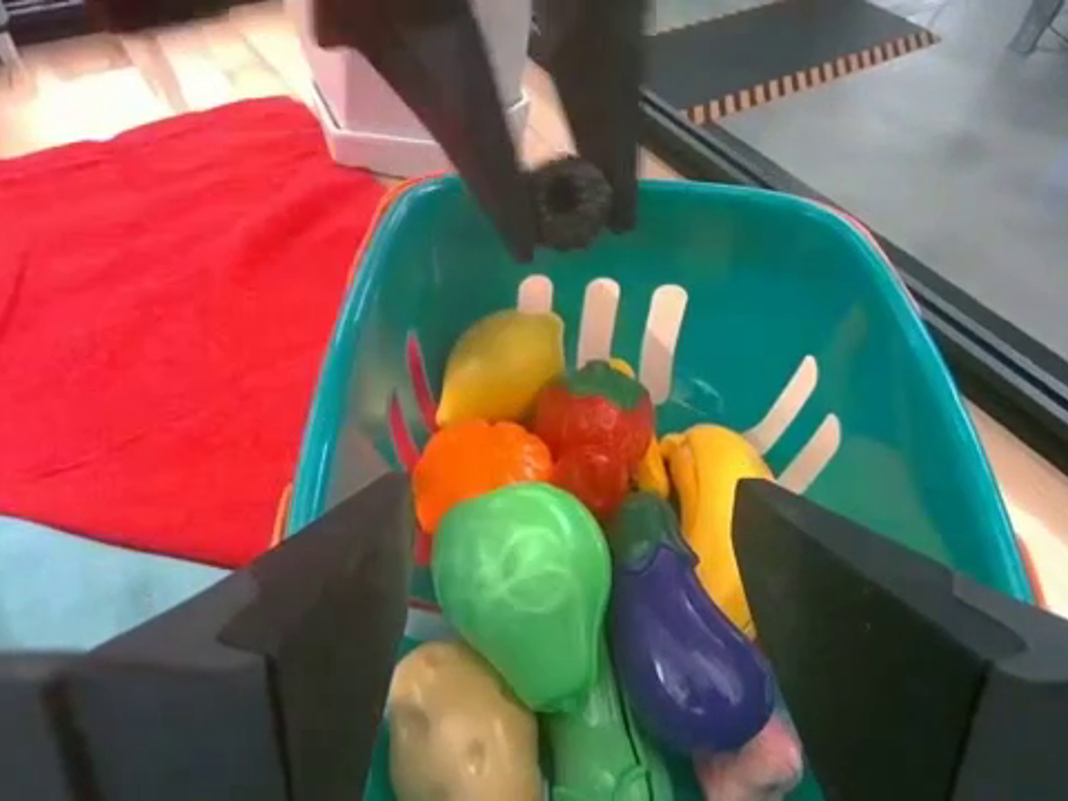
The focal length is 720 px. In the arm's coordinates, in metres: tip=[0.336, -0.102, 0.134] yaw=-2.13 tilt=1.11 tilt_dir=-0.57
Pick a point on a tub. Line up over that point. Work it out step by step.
Tub: pixel (871, 357)
Going straight down, the gripper lands at: (543, 757)
Offset right in the image ≈ 0.097 m
Offset up in the image ≈ 0.095 m
Image right, in the arm's axes = (cos(yaw), sin(yaw)) = (cos(-2.13), sin(-2.13)) = (-0.531, -0.848)
Image up, in the arm's axes = (-sin(yaw), cos(yaw)) = (0.848, -0.531)
Move = offset right * image right + offset up * image up = 0.097 * (-0.531, -0.848) + 0.095 * (0.848, -0.531) = (0.029, -0.133) m
Target = tip + move = (0.336, -0.102) + (0.029, -0.133) = (0.365, -0.235) m
Length of the move = sqrt(0.029^2 + (-0.133)^2) = 0.136 m
Lined up already (within 0.02 m)? 0.136 >= 0.02, so no
